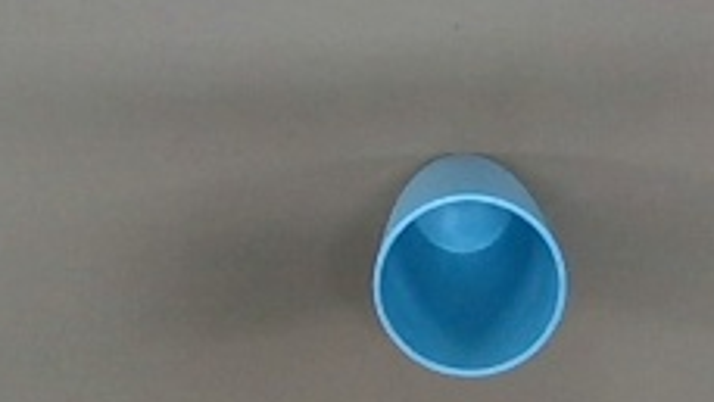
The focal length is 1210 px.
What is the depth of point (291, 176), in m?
0.587
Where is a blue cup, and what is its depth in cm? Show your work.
Pixel: (466, 269)
Endpoints: (470, 157), (470, 375)
Size in the image = 375 - 157 = 218 px
Actual size ≈ 9.8 cm
Distance = focal length · actual size / size in the image = 1210 · 9.8 / 218 = 54.4 cm
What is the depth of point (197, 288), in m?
0.598
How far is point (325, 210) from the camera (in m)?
0.591
